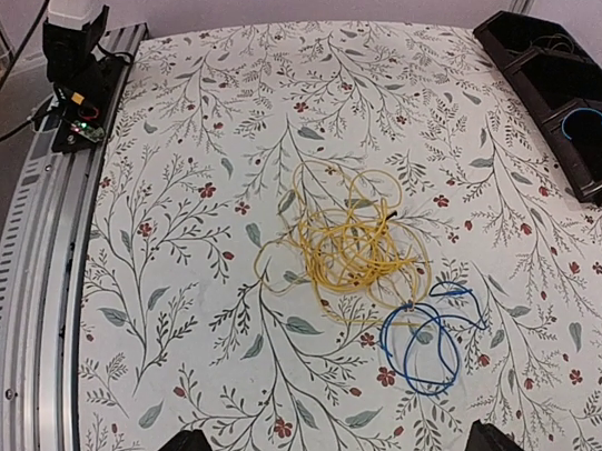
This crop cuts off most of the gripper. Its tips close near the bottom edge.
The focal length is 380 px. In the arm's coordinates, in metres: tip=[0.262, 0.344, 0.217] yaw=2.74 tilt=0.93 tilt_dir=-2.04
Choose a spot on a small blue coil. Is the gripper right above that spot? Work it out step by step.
Small blue coil: at (422, 346)
Going straight down, the gripper lands at: (311, 444)
Error right in the picture: about 0.097 m
Error up in the picture: about 0.082 m
Picture right, in the arm's axes = (cos(yaw), sin(yaw)) = (cos(2.74), sin(2.74)) = (-0.920, 0.391)
Picture up, in the arm's axes = (-sin(yaw), cos(yaw)) = (-0.391, -0.920)
Move = error right * picture right + error up * picture up = 0.097 * (-0.920, 0.391) + 0.082 * (-0.391, -0.920) = (-0.121, -0.038) m
Goal = tip + move = (0.262, 0.344) + (-0.121, -0.038) = (0.141, 0.306) m
Length of the move = sqrt((-0.121)^2 + (-0.038)^2) = 0.127 m
Lined up (within 0.02 m)? 0.127 >= 0.02, so no
